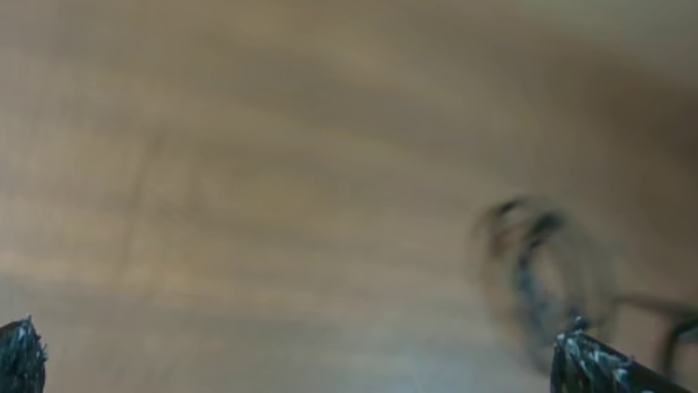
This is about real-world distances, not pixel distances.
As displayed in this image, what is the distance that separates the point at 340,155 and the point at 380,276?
0.299 feet

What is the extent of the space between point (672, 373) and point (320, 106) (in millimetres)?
405

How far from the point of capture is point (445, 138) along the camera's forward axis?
1.520 ft

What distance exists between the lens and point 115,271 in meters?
0.29

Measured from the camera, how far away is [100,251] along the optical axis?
28.5 centimetres

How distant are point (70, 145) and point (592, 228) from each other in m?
0.46

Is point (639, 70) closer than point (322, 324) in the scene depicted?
No

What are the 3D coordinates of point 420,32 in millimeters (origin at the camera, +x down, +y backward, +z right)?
(-151, -495, 65)

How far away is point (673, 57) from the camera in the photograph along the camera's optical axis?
28.79 inches

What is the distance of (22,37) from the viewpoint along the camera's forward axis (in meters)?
0.30

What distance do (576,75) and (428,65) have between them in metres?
0.23

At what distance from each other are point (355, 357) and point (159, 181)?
16.4 cm

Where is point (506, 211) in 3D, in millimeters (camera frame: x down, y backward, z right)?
(12, -473, 133)

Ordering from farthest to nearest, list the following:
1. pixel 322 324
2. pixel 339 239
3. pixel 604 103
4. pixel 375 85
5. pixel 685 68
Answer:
pixel 685 68
pixel 604 103
pixel 375 85
pixel 339 239
pixel 322 324

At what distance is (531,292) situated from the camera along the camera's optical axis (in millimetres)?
455

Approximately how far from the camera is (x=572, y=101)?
592mm

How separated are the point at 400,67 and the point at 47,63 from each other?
27.8 centimetres

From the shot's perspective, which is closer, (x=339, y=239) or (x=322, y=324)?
(x=322, y=324)

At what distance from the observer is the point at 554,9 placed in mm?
638

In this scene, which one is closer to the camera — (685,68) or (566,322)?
(566,322)

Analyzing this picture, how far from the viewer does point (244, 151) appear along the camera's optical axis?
35.3 cm

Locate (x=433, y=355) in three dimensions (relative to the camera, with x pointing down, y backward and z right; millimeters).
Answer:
(109, -381, 57)

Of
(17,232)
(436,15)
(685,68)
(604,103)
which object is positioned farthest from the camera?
(685,68)
